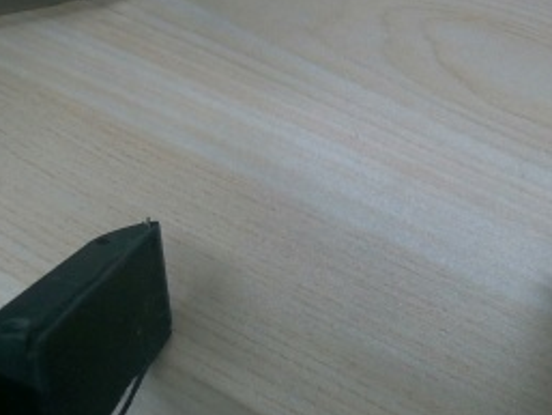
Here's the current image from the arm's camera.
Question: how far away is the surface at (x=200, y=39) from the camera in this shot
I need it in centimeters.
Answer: 14.1 centimeters

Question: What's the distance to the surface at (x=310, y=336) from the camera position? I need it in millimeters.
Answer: 96 millimeters

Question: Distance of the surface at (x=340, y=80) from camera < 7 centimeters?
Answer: no

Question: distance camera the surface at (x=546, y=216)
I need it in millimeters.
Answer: 102 millimeters

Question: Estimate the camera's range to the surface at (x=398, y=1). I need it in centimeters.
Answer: 14.0 centimeters

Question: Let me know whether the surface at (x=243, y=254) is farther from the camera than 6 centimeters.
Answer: yes

